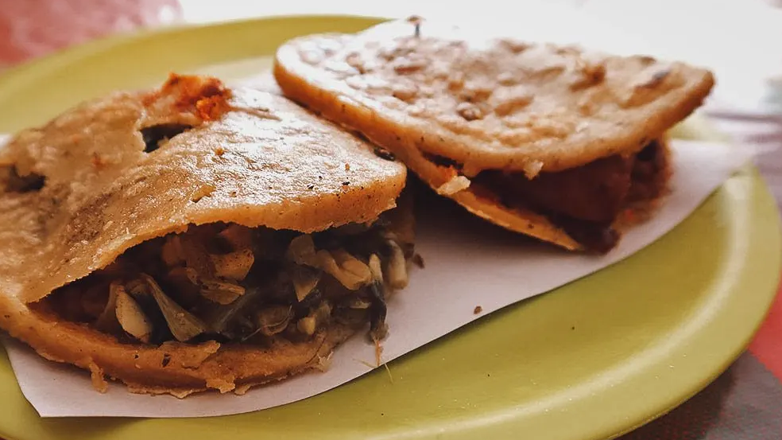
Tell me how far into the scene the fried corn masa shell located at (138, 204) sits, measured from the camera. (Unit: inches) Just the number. 8.9
